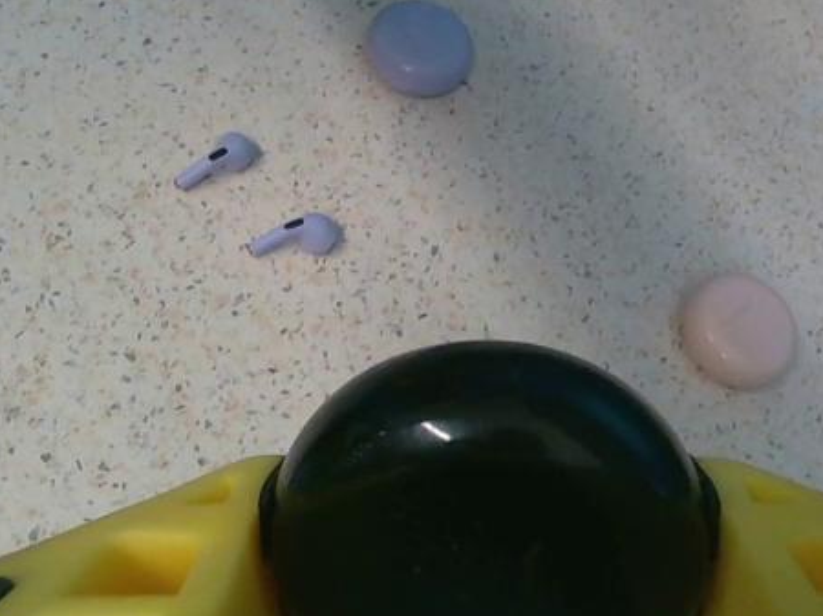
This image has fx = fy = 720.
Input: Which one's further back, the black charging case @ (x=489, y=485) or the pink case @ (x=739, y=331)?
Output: the pink case
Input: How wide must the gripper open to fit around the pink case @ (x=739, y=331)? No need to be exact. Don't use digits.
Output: five centimetres
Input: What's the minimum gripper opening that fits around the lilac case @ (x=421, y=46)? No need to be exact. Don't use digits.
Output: five centimetres
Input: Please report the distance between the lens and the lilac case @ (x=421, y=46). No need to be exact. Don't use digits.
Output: thirty-two centimetres
